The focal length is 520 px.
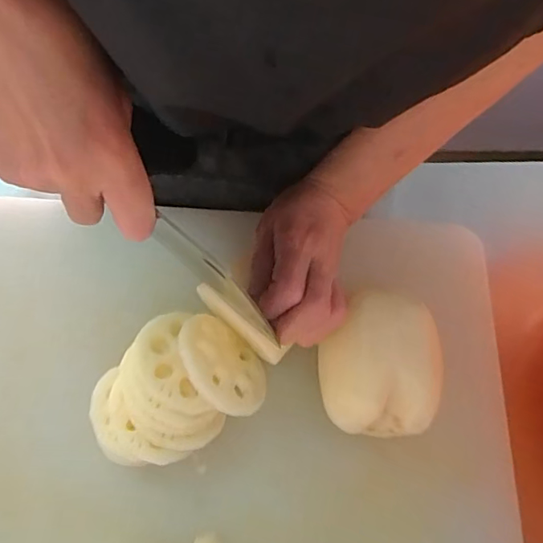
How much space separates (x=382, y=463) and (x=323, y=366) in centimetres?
9.1

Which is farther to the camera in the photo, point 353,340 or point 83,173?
point 353,340

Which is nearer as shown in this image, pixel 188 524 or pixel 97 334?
pixel 188 524

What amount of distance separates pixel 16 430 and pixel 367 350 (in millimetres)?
246

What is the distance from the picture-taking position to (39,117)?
8.74 inches

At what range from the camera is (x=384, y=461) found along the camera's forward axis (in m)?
0.39

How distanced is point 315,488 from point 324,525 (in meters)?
0.02

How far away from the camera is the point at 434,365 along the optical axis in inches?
13.32

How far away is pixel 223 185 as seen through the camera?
0.39 m

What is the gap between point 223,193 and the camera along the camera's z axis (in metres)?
0.40

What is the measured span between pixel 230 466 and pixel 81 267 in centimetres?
18.5

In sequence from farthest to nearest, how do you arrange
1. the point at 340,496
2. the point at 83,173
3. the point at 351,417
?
the point at 340,496, the point at 351,417, the point at 83,173

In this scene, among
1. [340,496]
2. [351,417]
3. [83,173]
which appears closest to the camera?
[83,173]

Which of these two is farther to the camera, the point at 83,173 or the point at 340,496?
the point at 340,496

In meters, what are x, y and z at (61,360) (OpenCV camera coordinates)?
(-0.155, 0.065, 0.378)

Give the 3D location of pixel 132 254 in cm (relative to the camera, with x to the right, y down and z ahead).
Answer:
(-10.7, -1.3, 39.5)

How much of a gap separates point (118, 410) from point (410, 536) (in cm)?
21.8

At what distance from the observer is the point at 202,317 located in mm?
358

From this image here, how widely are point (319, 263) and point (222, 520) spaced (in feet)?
0.61

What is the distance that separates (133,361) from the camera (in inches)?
13.80

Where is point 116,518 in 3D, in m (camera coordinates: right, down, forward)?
(-0.103, 0.163, 0.344)

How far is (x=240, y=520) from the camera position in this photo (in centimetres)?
35.3

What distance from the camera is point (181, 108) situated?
0.797 feet
